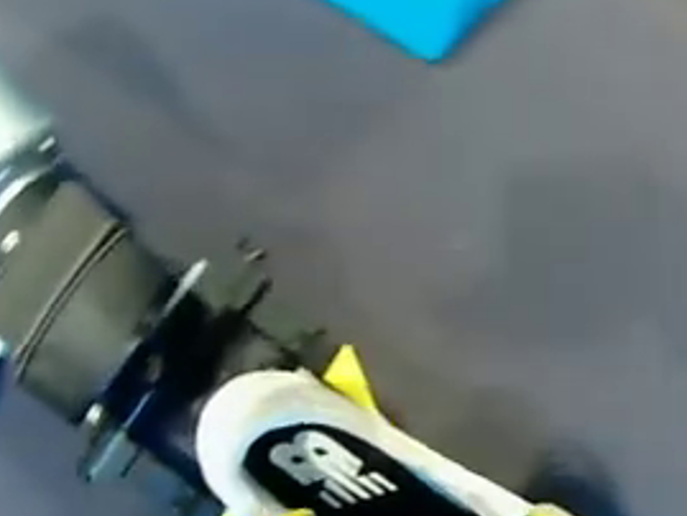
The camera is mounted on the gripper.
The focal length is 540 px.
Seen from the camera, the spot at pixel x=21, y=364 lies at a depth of 16.3 cm.
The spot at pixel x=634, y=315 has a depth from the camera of 32.1 cm.
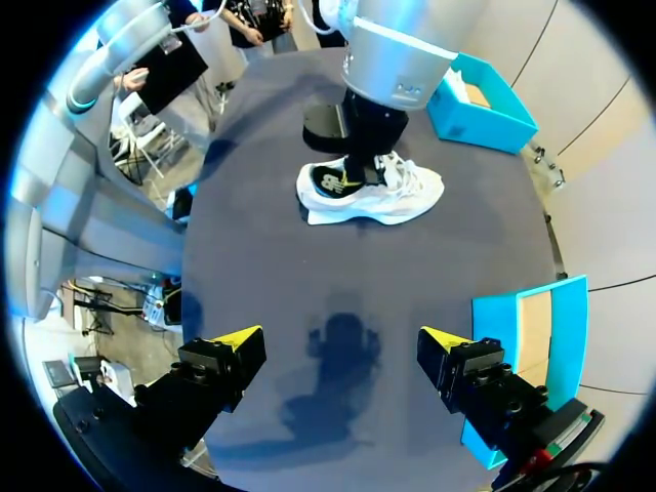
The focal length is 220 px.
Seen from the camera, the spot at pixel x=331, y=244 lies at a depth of 41.6 cm.
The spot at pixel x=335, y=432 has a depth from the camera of 33.0 cm.
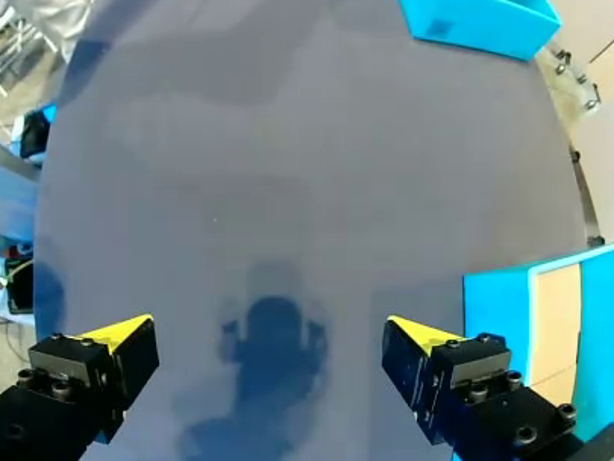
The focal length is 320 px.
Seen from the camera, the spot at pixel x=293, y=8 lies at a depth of 46.3 cm.
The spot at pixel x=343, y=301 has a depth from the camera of 39.9 cm.
